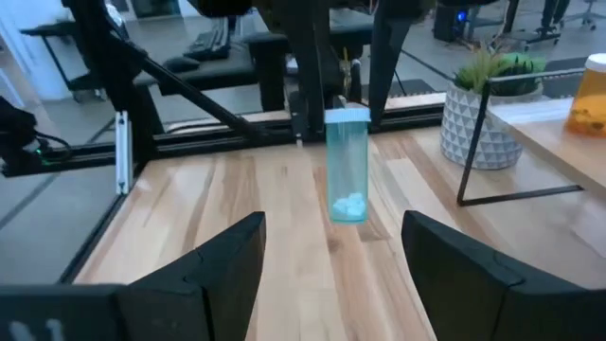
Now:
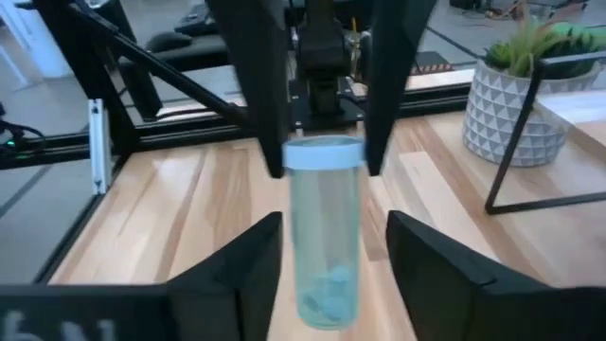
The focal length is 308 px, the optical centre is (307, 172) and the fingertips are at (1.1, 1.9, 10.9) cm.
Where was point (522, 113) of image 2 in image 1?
[478, 120]
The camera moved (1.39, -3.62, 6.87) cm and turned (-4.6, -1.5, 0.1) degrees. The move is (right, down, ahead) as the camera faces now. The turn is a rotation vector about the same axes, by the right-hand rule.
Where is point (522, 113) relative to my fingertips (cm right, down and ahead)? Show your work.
Same point in image 1: (478, 120)
Lens distortion: small
With the camera's turn undone = (478, 120) rotated by (4.6, 1.5, -0.1) degrees = (492, 93)
Disparity in x = 492 - 522 = -30 px
Pixels from centre = 492 - 307 = 185 px
Depth = (focal length * move right - pixels from centre * move ahead) / disparity = (308 * 1.39 - 185 * 6.87) / (-30) = (428.12 - 1270.95) / (-30) = -842.83 / (-30) = 28.1 cm
Right of the camera: about 19.9 cm
Down from the camera: about -5.5 cm
Offset = (right, down, depth) - fingertips = (19.9, -5.5, 28.1) - (1.1, 1.9, 10.9) = (18.8, -7.4, 17.2) cm
Would the fingertips close on that exact spot? no
